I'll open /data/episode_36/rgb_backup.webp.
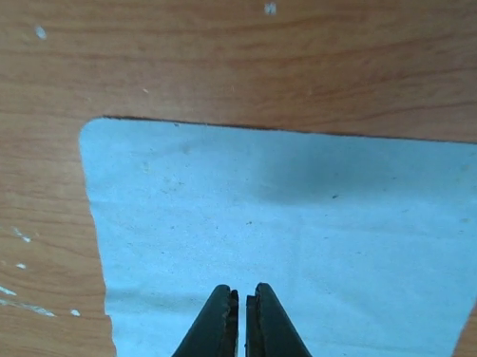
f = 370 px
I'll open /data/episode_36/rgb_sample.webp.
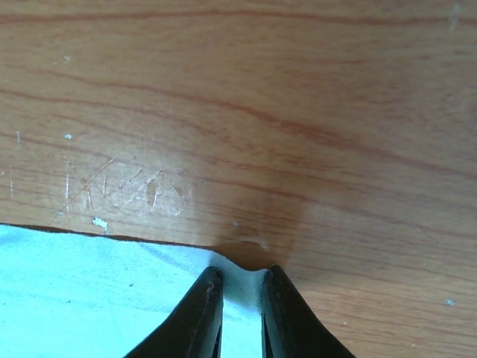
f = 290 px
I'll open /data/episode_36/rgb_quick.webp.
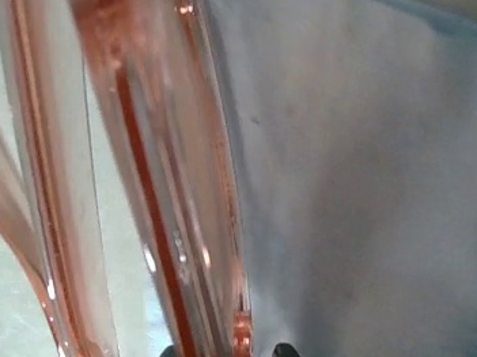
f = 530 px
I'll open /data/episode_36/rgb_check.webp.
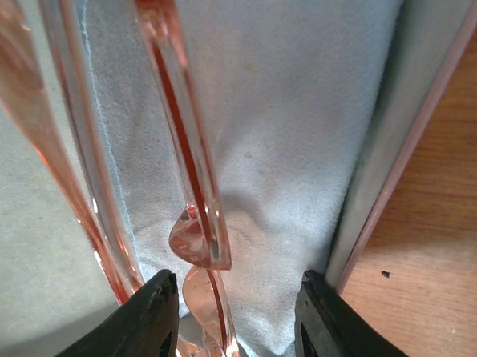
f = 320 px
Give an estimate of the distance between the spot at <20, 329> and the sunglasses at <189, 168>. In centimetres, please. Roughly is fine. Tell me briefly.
roughly 10cm
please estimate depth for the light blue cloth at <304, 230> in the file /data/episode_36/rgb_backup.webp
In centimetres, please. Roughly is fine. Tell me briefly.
Roughly 12cm.
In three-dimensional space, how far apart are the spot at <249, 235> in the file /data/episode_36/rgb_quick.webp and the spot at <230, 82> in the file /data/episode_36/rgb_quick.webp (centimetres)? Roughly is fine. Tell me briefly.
About 3cm.
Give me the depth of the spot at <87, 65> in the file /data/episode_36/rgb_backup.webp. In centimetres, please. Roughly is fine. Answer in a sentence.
I'd say 10cm.
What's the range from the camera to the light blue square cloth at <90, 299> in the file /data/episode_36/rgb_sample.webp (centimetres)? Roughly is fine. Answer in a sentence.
Its depth is about 11cm.
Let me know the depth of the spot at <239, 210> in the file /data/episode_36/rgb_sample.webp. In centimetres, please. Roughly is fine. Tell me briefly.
Approximately 8cm.
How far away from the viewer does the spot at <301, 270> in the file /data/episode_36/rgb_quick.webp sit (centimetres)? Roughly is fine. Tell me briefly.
9cm, roughly.
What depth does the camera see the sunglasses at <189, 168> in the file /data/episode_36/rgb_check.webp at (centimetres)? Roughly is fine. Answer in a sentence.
That's 9cm.
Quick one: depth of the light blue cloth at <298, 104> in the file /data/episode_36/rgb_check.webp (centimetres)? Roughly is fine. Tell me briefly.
7cm, roughly.
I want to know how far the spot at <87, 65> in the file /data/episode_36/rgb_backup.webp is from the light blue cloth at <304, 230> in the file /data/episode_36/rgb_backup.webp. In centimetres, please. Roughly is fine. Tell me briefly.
~8cm
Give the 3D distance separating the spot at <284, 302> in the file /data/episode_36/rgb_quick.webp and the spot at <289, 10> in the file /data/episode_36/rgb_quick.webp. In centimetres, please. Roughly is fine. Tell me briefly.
Somewhere around 5cm.
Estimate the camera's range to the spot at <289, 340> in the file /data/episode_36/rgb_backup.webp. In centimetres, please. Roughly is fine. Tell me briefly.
Maybe 7cm.
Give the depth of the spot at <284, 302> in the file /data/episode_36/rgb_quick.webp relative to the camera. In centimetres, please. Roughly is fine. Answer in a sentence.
It's roughly 10cm from the lens.
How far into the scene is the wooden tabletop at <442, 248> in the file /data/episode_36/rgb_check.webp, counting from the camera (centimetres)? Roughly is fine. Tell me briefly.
Around 8cm.
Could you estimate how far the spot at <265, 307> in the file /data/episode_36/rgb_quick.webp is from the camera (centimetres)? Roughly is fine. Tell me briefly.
10cm from the camera.
